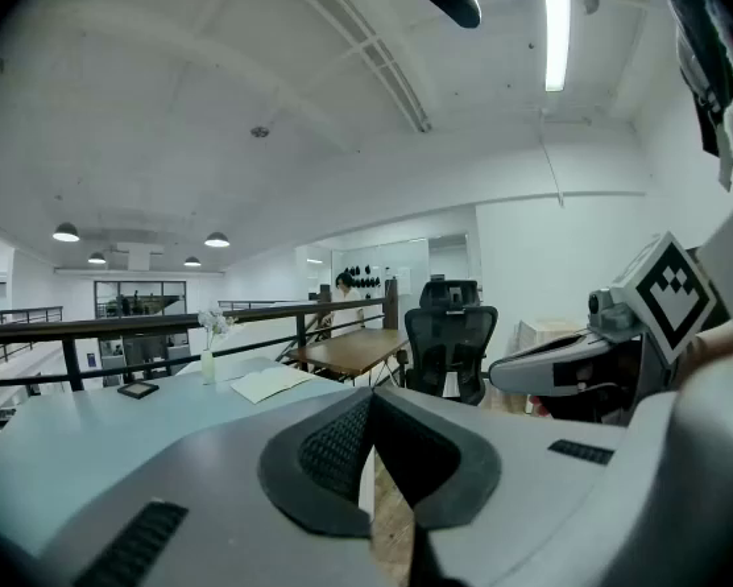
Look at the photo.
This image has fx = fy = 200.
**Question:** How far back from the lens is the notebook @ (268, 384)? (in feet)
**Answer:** 2.2

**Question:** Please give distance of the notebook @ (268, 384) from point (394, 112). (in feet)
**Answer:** 10.5

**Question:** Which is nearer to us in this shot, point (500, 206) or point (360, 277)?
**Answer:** point (500, 206)

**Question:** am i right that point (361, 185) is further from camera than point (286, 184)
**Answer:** no

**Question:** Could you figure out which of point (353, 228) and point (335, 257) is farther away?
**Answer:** point (335, 257)

